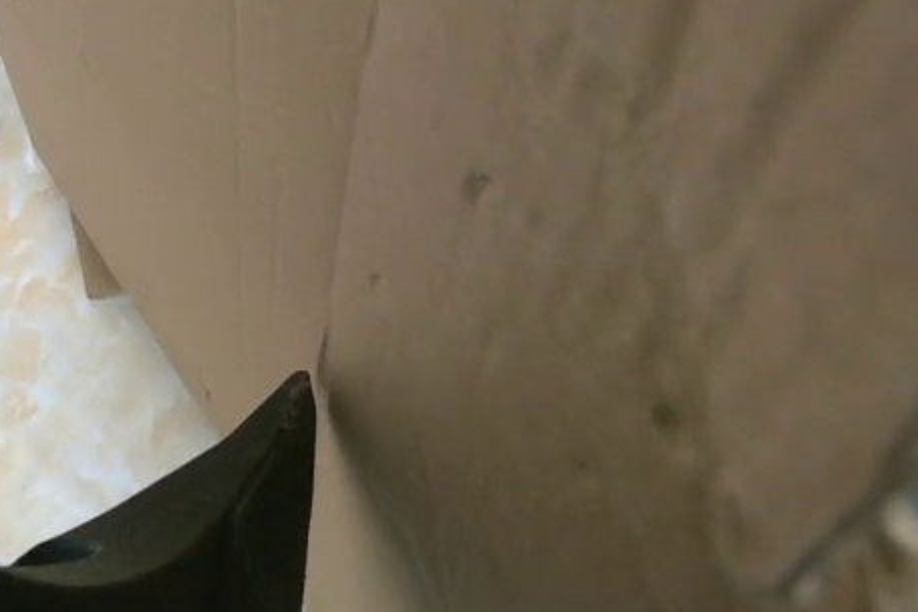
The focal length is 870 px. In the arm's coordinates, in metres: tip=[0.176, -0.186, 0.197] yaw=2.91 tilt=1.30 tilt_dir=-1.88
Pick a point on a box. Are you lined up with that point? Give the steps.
Box: at (588, 105)
Going straight down, the gripper lands at: (287, 525)
Error right in the picture ~ -0.011 m, after correcting for the viewing angle (in raw pixels, the point is right of the landing spot)
Error up in the picture ~ -0.006 m, after correcting for the viewing angle (in raw pixels, the point is above the landing spot)
Picture right, in the arm's axes = (cos(yaw), sin(yaw)) = (cos(2.91), sin(2.91)) = (-0.973, 0.230)
Picture up, in the arm's axes = (-sin(yaw), cos(yaw)) = (-0.230, -0.973)
Move = error right * picture right + error up * picture up = -0.011 * (-0.973, 0.230) + (-0.006) * (-0.230, -0.973) = (0.012, 0.003) m
Goal = tip + move = (0.176, -0.186) + (0.012, 0.003) = (0.188, -0.183) m
Distance to move = sqrt(0.012**2 + 0.003**2) = 0.012 m
Lined up (within 0.02 m)? 0.012 < 0.02, so yes
